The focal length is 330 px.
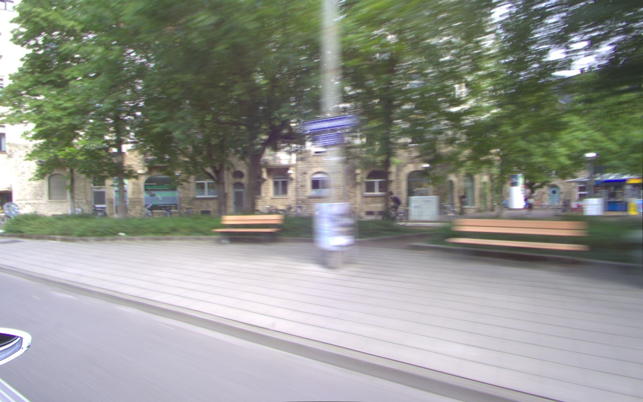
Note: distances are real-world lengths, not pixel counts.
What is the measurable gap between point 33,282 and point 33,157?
2105 centimetres

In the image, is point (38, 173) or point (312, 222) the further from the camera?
point (38, 173)

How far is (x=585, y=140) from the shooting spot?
20.4m

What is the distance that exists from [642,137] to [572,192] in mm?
30572

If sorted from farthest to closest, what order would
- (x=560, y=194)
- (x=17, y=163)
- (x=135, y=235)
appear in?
1. (x=560, y=194)
2. (x=17, y=163)
3. (x=135, y=235)

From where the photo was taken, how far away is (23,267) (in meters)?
7.67

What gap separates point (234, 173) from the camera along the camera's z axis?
29679mm

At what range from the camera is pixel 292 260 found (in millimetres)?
7382

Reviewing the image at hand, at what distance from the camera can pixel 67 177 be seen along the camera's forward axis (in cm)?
2315

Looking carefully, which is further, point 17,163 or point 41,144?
point 17,163

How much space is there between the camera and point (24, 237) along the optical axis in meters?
13.4

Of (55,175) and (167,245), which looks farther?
(55,175)

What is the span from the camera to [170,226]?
1158 cm

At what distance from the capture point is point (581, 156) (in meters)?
20.5

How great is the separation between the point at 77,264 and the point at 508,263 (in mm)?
9546

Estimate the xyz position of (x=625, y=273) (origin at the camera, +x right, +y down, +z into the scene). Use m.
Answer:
(5.04, 1.07, 5.46)

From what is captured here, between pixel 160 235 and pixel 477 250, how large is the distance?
9924 mm

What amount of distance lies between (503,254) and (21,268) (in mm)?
10577

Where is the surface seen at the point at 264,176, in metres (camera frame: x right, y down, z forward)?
(-4.99, -2.61, 28.58)

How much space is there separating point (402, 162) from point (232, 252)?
20293mm

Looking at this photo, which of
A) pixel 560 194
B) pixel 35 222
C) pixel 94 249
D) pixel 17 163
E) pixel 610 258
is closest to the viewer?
pixel 610 258

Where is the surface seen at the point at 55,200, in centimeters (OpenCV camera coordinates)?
(-2141, -54, 2637)

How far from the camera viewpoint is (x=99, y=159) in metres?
14.3
